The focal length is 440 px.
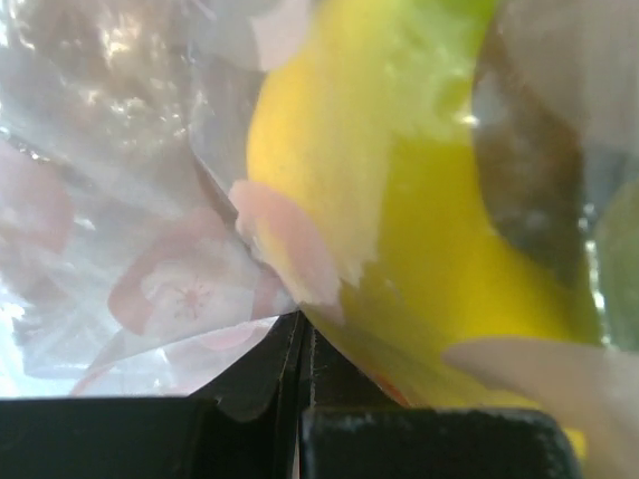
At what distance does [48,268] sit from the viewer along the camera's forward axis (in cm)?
12.6

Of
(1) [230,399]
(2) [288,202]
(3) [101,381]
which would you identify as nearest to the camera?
(1) [230,399]

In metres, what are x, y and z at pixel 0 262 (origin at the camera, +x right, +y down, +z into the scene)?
(-0.089, 0.007, 0.123)

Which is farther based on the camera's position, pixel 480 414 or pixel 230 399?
pixel 230 399

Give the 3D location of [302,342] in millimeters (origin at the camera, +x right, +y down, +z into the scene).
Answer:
(-4, 25, 105)

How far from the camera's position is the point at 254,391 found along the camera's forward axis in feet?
0.251

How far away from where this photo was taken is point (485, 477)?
0.098 ft

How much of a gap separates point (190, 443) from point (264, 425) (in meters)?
0.014

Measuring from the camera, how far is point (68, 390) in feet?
0.478

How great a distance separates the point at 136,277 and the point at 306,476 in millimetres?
109

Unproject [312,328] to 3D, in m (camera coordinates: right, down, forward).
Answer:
(-0.002, 0.024, 0.115)

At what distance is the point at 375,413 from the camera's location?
0.110 ft

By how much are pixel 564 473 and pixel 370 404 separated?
1.5 cm

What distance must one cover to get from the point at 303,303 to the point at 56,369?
0.300 feet

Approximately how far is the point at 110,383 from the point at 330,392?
10.0 cm

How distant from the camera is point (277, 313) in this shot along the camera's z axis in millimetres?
125

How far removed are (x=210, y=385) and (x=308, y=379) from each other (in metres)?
0.018

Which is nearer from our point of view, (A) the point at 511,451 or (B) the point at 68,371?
(A) the point at 511,451

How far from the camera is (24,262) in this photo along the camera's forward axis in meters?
0.124

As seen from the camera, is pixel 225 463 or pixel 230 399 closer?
pixel 225 463

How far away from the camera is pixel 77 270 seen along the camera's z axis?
0.417 ft

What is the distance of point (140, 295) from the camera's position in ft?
0.423

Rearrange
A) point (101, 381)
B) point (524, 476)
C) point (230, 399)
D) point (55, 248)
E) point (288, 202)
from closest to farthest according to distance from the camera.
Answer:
1. point (524, 476)
2. point (230, 399)
3. point (288, 202)
4. point (55, 248)
5. point (101, 381)
